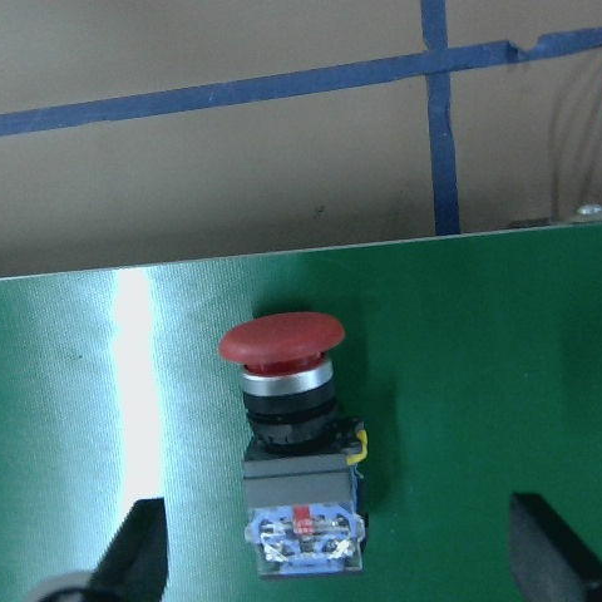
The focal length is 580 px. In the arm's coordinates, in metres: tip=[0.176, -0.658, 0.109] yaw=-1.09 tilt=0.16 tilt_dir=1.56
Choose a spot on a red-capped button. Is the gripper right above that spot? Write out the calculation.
Red-capped button: at (281, 344)
Going straight down, the gripper lands at: (337, 493)
Offset right in the picture ≈ -0.017 m
Offset up in the picture ≈ 0.044 m
Picture right, in the arm's axes = (cos(yaw), sin(yaw)) = (cos(-1.09), sin(-1.09)) = (0.462, -0.887)
Picture up, in the arm's axes = (-sin(yaw), cos(yaw)) = (0.887, 0.462)
Move = offset right × picture right + offset up × picture up = -0.017 × (0.462, -0.887) + 0.044 × (0.887, 0.462) = (0.031, 0.035) m
Goal = tip + move = (0.176, -0.658) + (0.031, 0.035) = (0.207, -0.623) m
Length of the move = √(0.031² + 0.035²) = 0.047 m
Lined up (within 0.02 m)? 0.047 ≥ 0.02, so no
